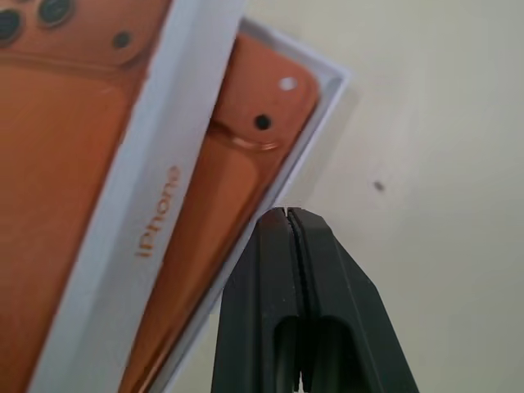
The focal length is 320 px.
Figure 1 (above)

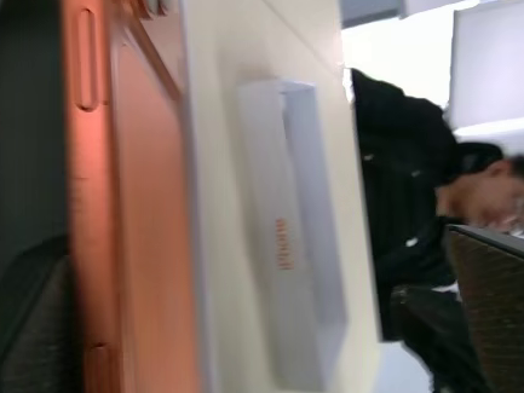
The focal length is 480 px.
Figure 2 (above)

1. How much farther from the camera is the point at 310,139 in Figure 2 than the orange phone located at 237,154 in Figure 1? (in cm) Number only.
26.4
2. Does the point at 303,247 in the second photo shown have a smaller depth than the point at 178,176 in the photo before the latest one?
No.
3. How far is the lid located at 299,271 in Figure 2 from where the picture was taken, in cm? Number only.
28.7
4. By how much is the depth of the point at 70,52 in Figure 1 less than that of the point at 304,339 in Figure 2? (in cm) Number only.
19.3
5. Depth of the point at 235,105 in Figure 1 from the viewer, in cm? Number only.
11.1
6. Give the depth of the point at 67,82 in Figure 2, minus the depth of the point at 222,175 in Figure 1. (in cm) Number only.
-3.4
